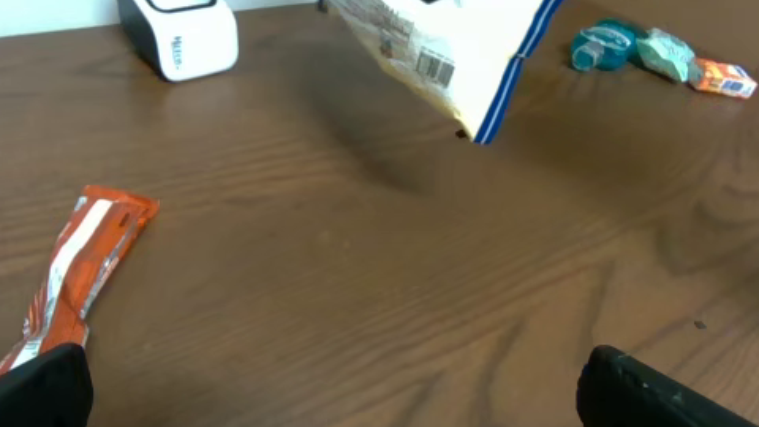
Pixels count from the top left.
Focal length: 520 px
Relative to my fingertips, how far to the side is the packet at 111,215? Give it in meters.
Left 0.152 meters.
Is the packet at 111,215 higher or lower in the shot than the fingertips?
Higher.
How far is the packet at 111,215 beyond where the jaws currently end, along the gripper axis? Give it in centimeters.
24.0 centimeters.
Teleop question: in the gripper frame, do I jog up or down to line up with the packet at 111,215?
Down.
